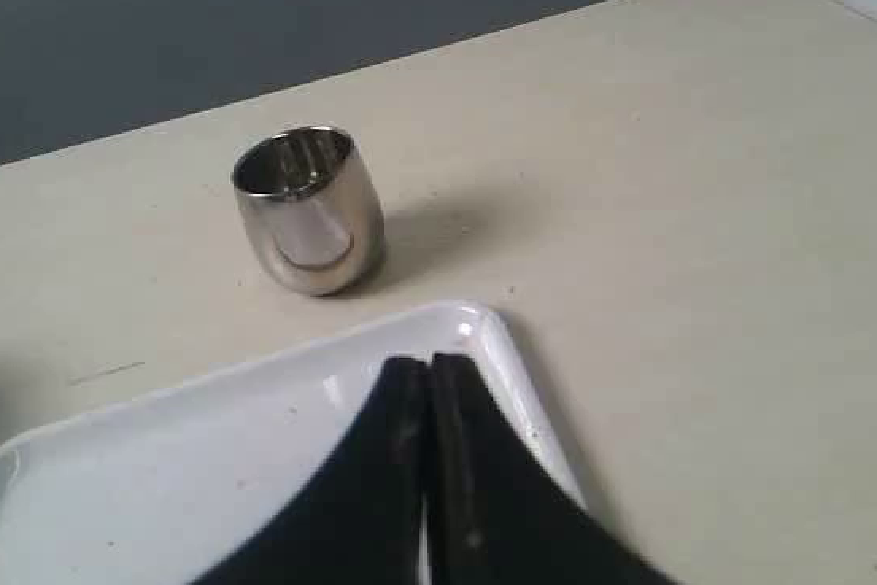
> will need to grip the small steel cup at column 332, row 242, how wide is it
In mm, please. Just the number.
69
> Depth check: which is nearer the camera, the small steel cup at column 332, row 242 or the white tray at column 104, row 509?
white tray
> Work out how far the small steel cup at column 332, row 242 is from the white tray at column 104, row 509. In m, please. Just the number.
0.155
